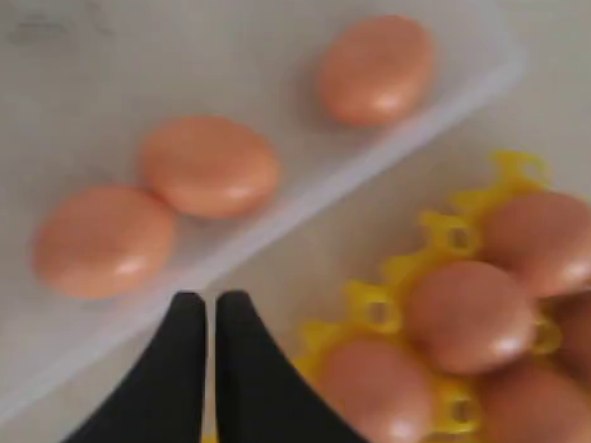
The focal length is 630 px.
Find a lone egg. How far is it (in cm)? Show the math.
Location: (376, 68)
Edge pixels: (317, 71), (433, 71)
Size in pixels = 433 - 317 = 116 px
Real size: about 5.0 cm
Distance from the camera = focal length * real size / size in pixels = 630 * 5.0 / 116 = 27.2 cm
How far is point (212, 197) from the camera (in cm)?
25.2
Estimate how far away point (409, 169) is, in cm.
30.8
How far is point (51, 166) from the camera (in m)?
0.273
